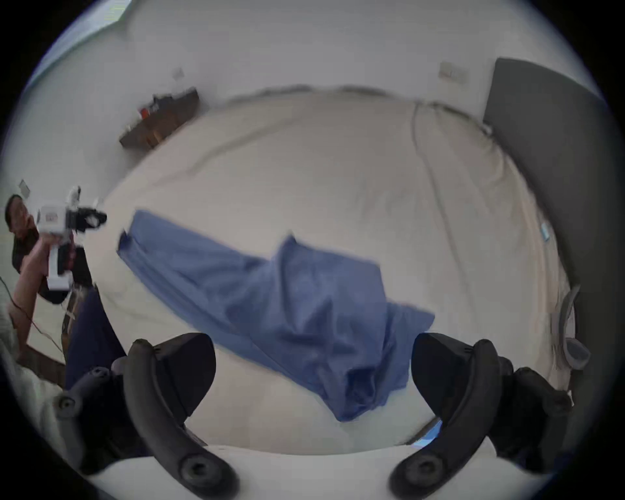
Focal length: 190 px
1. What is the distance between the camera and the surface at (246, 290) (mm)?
Approximately 241 millimetres
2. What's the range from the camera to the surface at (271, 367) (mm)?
Approximately 197 millimetres
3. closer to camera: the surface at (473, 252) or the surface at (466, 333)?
The surface at (466, 333)
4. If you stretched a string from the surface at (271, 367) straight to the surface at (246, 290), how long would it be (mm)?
Approximately 107 millimetres
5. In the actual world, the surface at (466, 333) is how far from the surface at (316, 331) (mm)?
Approximately 211 millimetres
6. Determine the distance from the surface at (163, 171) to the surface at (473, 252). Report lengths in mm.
Approximately 968 millimetres
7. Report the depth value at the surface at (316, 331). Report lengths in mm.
Approximately 206 millimetres
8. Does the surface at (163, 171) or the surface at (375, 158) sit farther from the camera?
The surface at (163, 171)
